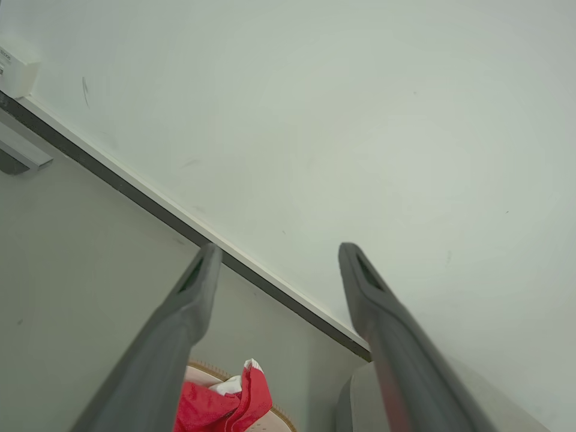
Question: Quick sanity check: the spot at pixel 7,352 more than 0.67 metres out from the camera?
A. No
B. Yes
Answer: A

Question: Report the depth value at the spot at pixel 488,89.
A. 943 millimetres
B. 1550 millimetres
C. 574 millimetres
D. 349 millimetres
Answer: C

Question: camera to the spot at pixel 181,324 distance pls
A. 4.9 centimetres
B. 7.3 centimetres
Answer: B

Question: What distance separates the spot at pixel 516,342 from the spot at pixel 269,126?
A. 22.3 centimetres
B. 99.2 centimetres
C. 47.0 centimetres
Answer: B

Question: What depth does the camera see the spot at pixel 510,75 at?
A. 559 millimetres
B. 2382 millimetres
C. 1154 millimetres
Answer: A

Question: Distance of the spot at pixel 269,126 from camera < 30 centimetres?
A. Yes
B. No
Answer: B

